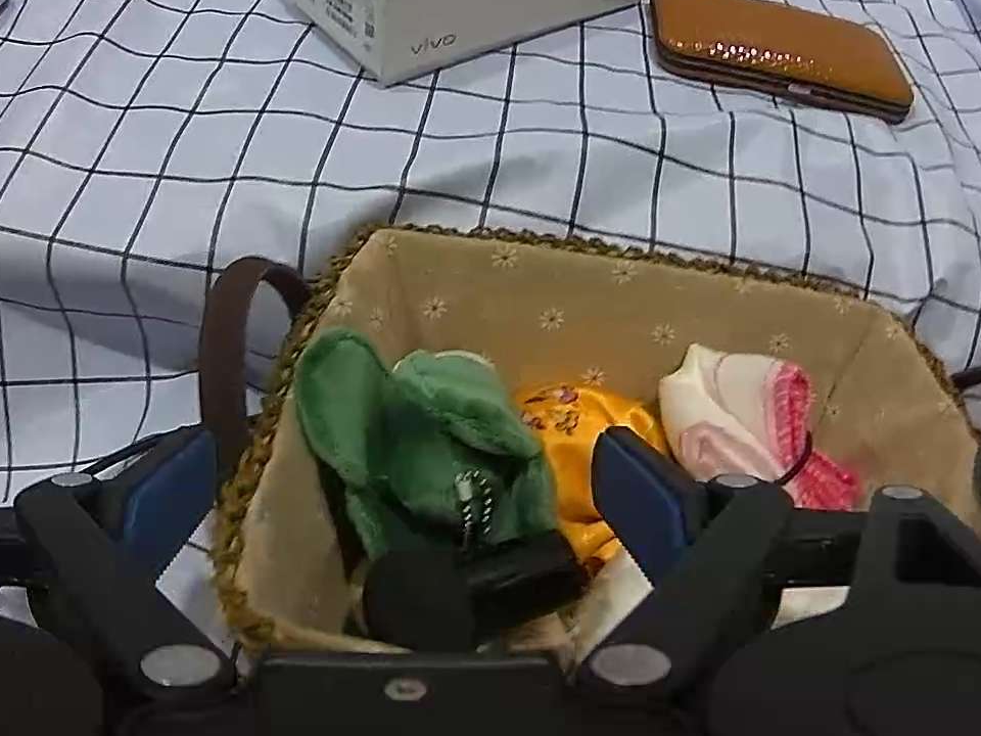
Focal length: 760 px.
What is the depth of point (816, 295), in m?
0.269
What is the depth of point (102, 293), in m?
0.284
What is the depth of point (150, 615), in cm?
6.7
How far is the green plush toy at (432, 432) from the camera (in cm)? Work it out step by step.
Actual size ≈ 5.4 cm
Endpoints: (324, 465), (515, 407)
Apparent size = √((515 − 324)² + (465 − 407)²) = 200 px
Depth = focal length × actual size / apparent size = 760 × 5.4 / 200 = 20.5 cm
